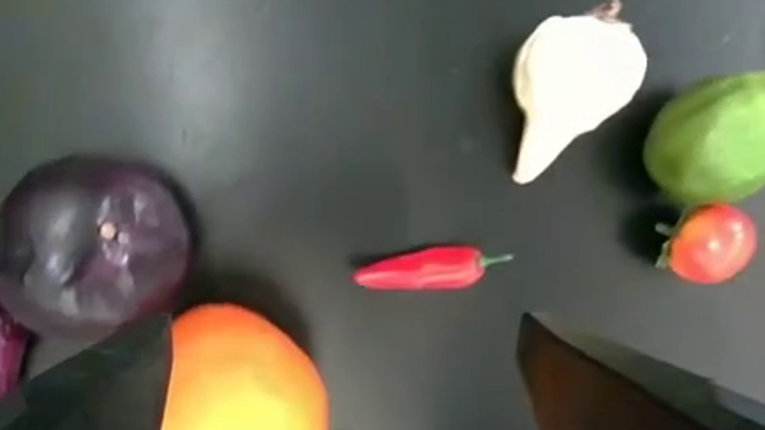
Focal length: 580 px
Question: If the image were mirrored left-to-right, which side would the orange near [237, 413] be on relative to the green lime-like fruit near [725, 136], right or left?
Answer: right

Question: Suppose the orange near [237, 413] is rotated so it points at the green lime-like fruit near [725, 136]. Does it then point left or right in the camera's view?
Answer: right

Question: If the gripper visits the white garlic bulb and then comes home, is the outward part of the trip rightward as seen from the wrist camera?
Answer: yes

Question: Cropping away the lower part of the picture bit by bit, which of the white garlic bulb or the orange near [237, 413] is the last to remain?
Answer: the white garlic bulb

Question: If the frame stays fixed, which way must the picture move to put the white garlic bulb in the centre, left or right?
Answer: left

